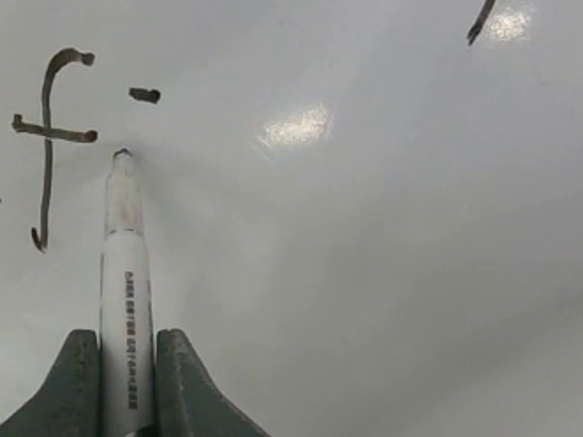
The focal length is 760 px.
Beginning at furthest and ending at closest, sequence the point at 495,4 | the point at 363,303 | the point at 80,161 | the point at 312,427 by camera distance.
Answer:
the point at 312,427 > the point at 363,303 > the point at 80,161 > the point at 495,4

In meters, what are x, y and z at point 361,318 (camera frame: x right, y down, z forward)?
(0.017, 0.026, 0.206)

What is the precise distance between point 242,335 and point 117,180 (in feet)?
0.216

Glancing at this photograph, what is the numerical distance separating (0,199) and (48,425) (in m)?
0.115

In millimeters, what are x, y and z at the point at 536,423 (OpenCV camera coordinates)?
(67, 58, 226)

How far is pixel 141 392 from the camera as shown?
0.103 metres

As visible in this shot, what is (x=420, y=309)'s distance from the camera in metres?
0.203

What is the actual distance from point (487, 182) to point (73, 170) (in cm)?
9.6

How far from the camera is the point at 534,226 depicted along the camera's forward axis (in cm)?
18.7

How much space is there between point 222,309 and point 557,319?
8.3 centimetres

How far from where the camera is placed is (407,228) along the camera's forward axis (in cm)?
18.9

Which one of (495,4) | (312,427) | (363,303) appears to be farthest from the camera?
(312,427)

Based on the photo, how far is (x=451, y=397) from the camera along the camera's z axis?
0.727 feet

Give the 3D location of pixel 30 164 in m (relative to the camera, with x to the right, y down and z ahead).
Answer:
(-0.065, -0.014, 0.182)

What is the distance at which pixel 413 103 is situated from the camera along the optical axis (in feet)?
0.558

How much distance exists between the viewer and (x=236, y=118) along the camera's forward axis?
0.174m

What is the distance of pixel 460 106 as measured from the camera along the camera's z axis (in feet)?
0.559

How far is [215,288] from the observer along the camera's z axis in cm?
20.3

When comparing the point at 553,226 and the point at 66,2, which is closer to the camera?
the point at 66,2

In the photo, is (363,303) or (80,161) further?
(363,303)

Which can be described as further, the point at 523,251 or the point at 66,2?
the point at 523,251

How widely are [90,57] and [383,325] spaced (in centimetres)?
10.2

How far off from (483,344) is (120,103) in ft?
0.368
